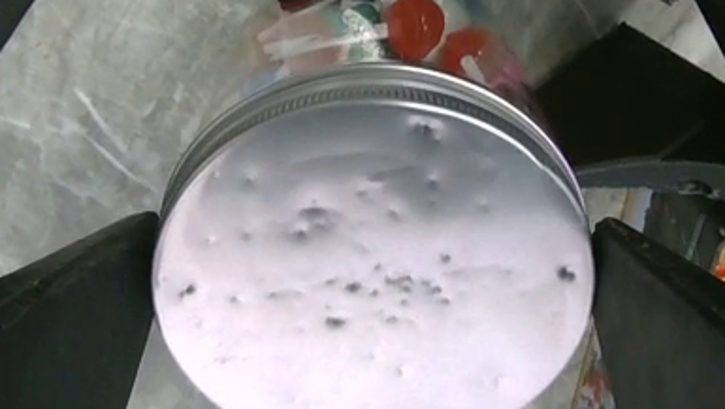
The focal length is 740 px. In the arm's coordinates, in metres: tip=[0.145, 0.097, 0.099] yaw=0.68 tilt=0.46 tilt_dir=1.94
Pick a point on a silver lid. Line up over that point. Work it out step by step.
Silver lid: at (373, 266)
Where the gripper would land: (368, 232)
Error right in the picture: about 0.000 m
Error up in the picture: about 0.002 m
Picture right, in the arm's axes = (cos(yaw), sin(yaw)) = (cos(0.68), sin(0.68)) = (0.778, 0.629)
Picture up, in the arm's axes = (-sin(yaw), cos(yaw)) = (-0.629, 0.778)
Move = error right * picture right + error up * picture up = 0.000 * (0.778, 0.629) + 0.002 * (-0.629, 0.778) = (-0.001, 0.002) m
Target = tip + move = (0.145, 0.097) + (-0.001, 0.002) = (0.144, 0.099) m
Length of the move = sqrt((-0.001)^2 + 0.002^2) = 0.002 m
Lined up already (within 0.02 m)? 0.002 < 0.02, so yes
